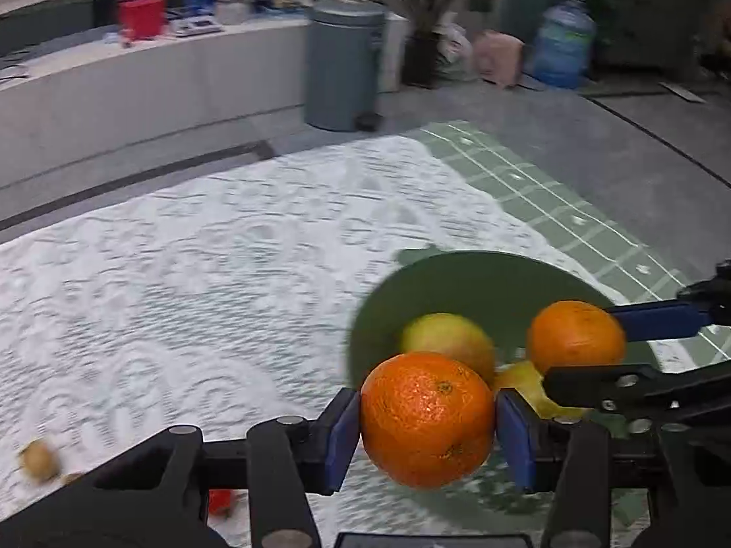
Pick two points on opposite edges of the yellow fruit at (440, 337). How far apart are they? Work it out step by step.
Physical size ≈ 5.9 cm
Edges: (407, 325), (494, 357)
Size in the image = √((494 − 407)² + (357 − 325)²) = 93 px
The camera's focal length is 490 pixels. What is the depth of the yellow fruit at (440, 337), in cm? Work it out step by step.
Distance from the camera = focal length × physical size ÷ size in the image = 490 × 5.9 ÷ 93 = 31.1 cm
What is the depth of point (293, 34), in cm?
139.2
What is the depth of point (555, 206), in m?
0.563
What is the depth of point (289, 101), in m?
1.549
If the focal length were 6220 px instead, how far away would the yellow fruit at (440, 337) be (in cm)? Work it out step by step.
Distance from the camera = focal length × physical size ÷ size in the image = 6220 × 5.9 ÷ 93 = 394.6 cm
